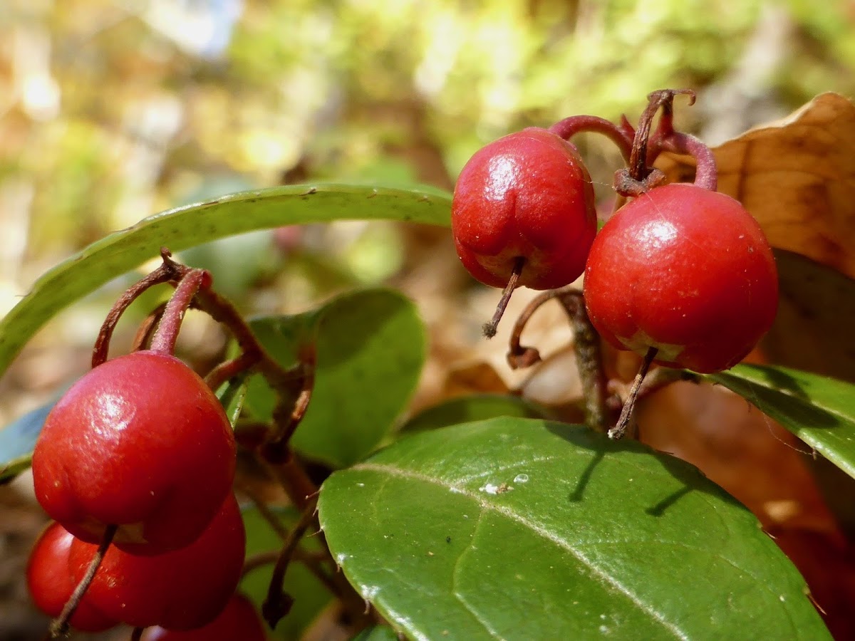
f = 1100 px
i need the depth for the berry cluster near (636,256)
approximately 1.8 in

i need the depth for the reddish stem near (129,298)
approximately 1.9 in

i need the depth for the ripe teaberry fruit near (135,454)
approximately 1.7 in

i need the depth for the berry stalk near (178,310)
approximately 1.9 in

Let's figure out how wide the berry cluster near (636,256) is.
approximately 0.6 in

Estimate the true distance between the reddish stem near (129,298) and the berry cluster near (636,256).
approximately 0.9 in

